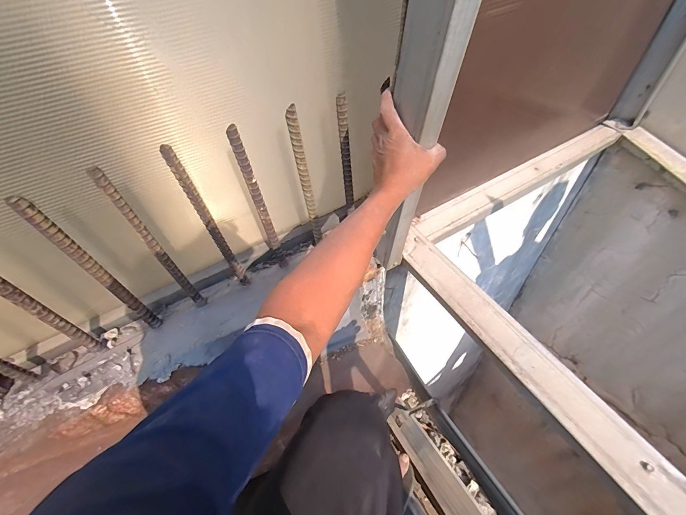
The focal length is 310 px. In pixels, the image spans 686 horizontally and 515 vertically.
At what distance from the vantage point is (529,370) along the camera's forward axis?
521 millimetres

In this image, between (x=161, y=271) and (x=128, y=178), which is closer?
(x=128, y=178)

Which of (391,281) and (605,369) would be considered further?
(605,369)

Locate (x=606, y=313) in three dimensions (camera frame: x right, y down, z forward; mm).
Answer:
(1174, 251, 1371)

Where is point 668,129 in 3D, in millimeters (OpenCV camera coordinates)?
(999, -392, 944)

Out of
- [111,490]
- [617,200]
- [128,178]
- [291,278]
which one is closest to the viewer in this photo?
[111,490]

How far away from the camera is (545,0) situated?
0.693 meters

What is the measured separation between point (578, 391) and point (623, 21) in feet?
3.447

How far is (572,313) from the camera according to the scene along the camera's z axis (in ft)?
4.967

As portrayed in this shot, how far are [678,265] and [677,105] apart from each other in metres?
0.534

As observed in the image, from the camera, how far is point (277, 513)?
0.342m

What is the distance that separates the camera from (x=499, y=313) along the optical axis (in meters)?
0.585

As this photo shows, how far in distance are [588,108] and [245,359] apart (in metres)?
1.326

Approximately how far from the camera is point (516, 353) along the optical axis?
1.763ft

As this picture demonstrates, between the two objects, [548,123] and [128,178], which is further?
[548,123]

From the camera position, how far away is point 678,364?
119.6cm

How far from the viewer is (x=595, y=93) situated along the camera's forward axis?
100.7cm

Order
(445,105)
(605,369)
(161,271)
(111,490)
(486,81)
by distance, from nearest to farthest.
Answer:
(111,490), (445,105), (161,271), (486,81), (605,369)

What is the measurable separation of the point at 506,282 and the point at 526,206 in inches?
22.27

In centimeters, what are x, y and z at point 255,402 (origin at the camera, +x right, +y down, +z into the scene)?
(-6.9, 11.5, 24.4)

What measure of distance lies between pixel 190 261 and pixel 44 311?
254 millimetres

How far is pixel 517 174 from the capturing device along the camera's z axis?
0.870 m

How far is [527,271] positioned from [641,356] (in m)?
0.550
